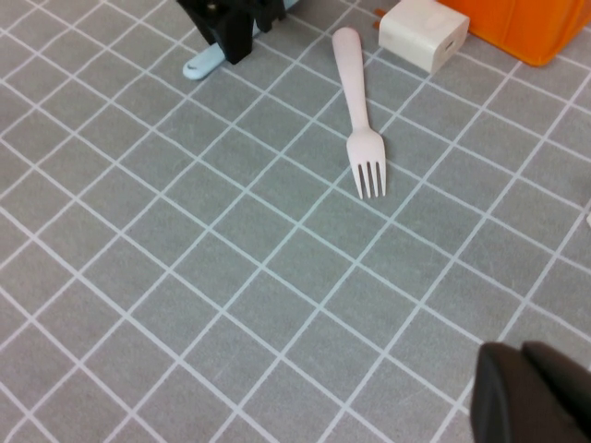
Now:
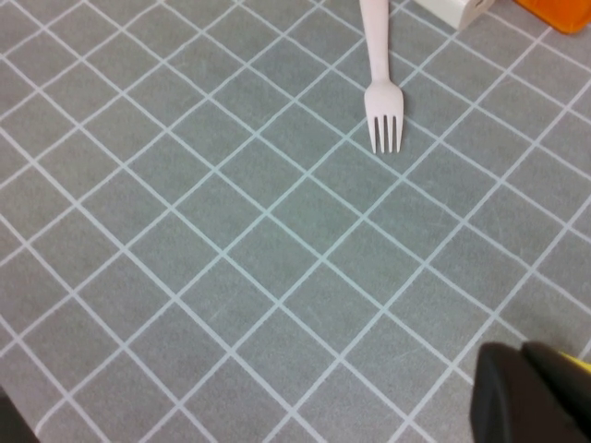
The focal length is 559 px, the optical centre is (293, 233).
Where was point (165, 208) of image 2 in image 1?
[164, 270]
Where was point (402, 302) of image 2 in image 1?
[401, 344]
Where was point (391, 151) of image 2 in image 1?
[377, 196]
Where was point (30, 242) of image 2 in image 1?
[35, 316]
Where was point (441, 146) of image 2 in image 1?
[425, 186]
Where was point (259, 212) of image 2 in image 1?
[255, 267]
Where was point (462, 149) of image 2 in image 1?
[445, 188]
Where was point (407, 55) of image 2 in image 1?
[384, 102]
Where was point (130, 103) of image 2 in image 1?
[123, 172]
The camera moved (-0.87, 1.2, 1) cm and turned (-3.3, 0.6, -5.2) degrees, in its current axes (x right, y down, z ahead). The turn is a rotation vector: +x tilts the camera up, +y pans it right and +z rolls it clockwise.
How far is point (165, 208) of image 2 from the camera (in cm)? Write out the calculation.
Same point in image 1: (164, 270)
Lens distortion: small
With the camera's turn undone = (164, 270) rotated by (3.3, -0.6, 5.2) degrees = (157, 226)
Shift in y = 226 - 208 = 18 px
Pixels from centre = 226 - 233 = -7 px
Depth = (focal length * move down - pixels from centre * move ahead) / shift = (559 * 1.2 - (-7) * 1) / 18 = (670.8 - (-7)) / 18 = 677.8 / 18 = 37.7 cm
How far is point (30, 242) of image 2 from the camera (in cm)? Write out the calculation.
Same point in image 1: (35, 316)
Lens distortion: small
With the camera's turn undone = (35, 316) rotated by (3.3, -0.6, 5.2) degrees = (24, 260)
Shift in y = 260 - 242 = 18 px
Pixels from centre = 260 - 233 = 27 px
Depth = (focal length * move down - pixels from centre * move ahead) / shift = (559 * 1.2 - 27 * 1) / 18 = (670.8 - 27) / 18 = 643.8 / 18 = 35.8 cm
